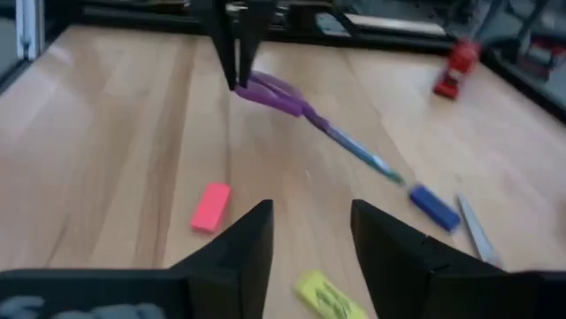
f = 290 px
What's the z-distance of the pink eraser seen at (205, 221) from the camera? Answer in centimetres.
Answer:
About 21.7 centimetres.
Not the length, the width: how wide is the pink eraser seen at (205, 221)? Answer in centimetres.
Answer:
Close to 2.0 centimetres.
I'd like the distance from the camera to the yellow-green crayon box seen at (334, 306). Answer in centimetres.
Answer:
Somewhere near 18.5 centimetres.
